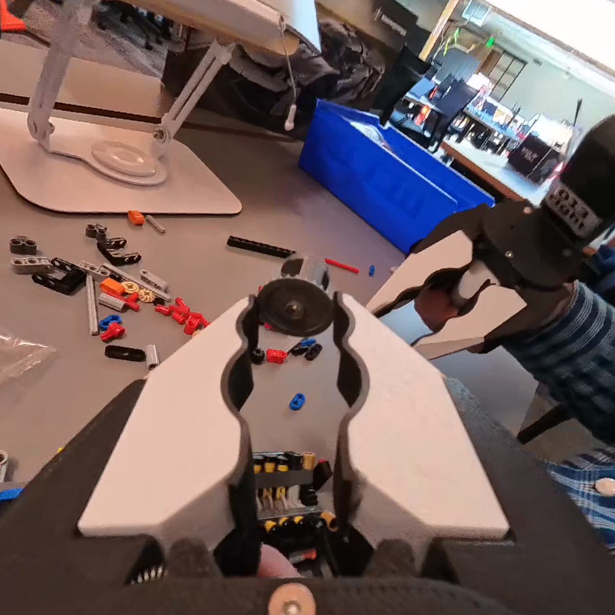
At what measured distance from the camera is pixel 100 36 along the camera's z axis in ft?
10.544

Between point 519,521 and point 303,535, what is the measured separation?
0.470 feet

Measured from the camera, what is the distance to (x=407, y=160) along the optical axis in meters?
0.771

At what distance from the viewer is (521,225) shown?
289mm

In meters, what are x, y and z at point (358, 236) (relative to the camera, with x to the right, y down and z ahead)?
(0.073, -0.101, 0.581)

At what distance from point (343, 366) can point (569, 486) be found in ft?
0.800

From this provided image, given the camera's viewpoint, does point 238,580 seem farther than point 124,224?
No

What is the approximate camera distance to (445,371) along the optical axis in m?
0.412

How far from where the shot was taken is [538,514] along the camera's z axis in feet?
0.206

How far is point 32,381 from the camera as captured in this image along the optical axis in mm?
204

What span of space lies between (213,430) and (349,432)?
0.091ft

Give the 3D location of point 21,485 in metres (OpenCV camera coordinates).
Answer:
(-0.126, 0.079, 0.161)

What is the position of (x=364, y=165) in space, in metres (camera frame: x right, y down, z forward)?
(0.084, -0.209, 0.608)

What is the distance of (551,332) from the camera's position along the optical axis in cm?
34.3

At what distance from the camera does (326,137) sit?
635mm

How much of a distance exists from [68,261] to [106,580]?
0.928ft

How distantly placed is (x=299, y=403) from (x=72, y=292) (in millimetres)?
174

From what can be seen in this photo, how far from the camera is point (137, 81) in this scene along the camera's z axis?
2.059ft

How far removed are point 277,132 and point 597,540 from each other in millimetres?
813
